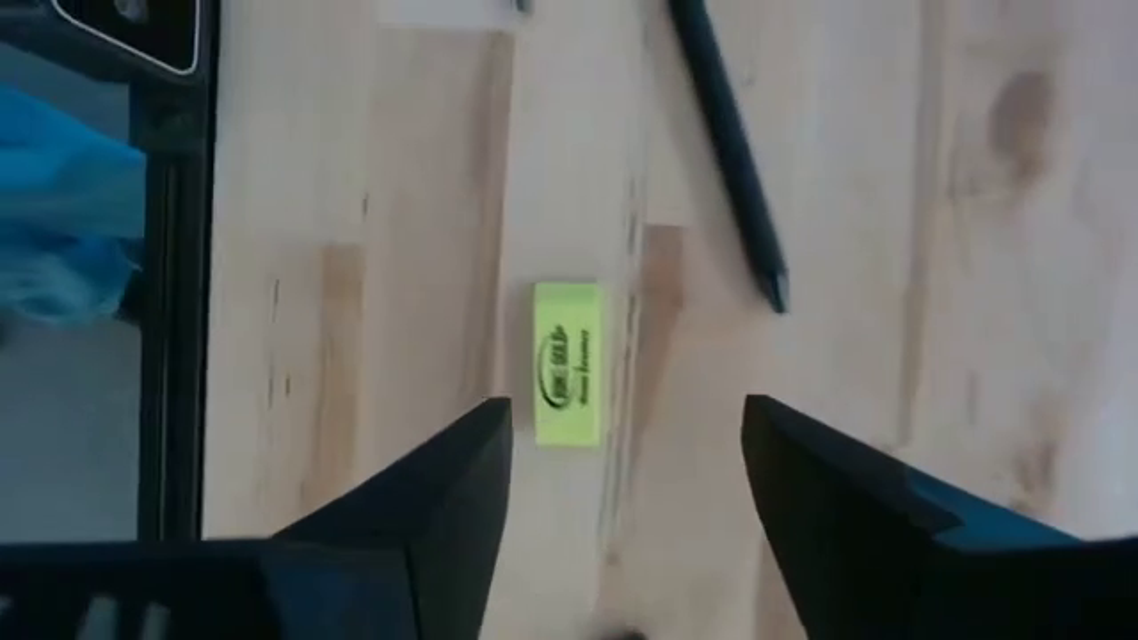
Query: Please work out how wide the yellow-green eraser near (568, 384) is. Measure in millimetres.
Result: 20 mm.
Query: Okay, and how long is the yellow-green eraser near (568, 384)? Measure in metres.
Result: 0.051 m.
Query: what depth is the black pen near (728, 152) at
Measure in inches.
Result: 6.7 in.
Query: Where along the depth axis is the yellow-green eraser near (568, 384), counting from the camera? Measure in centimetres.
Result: 17.8 cm.
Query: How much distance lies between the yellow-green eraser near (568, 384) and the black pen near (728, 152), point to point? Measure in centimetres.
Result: 8.5 cm.
